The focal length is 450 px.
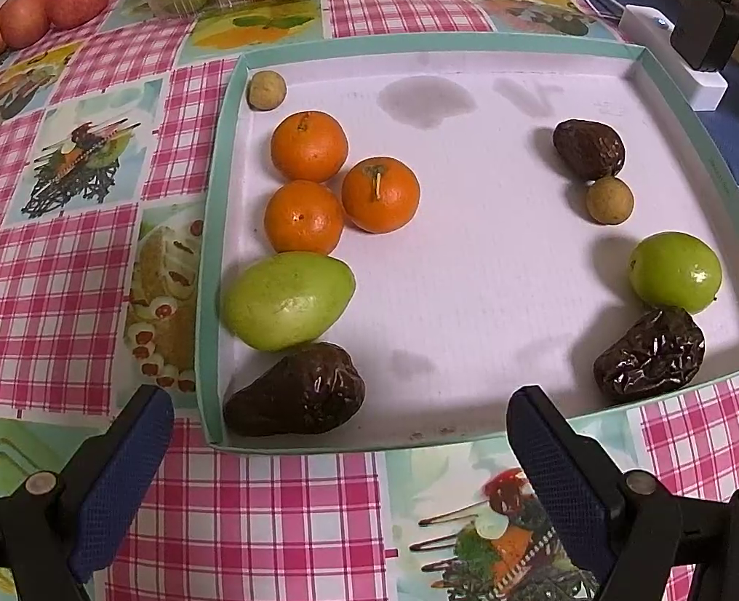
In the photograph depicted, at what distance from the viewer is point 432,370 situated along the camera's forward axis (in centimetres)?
18.9

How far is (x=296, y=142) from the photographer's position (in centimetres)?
20.5

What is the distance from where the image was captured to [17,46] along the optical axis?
34.2 cm

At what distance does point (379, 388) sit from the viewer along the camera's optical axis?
187 mm

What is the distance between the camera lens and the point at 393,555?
158 mm

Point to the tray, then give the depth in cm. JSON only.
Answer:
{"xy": [681, 120], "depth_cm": 23.1}

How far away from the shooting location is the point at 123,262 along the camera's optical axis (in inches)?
8.59

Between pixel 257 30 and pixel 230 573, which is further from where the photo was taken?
pixel 257 30

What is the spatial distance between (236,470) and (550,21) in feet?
1.275

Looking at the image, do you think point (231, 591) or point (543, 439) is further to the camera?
point (231, 591)

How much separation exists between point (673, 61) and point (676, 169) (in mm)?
123

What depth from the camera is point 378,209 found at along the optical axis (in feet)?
0.639

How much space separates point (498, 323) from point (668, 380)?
0.084m

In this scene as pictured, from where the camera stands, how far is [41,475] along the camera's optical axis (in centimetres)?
6.4

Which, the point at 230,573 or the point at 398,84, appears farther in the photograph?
the point at 398,84

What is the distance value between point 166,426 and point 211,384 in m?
0.070

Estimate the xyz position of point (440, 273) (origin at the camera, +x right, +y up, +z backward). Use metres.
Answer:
(0.033, 0.013, -0.207)

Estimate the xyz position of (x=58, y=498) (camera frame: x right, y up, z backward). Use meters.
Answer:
(-0.055, -0.037, -0.061)
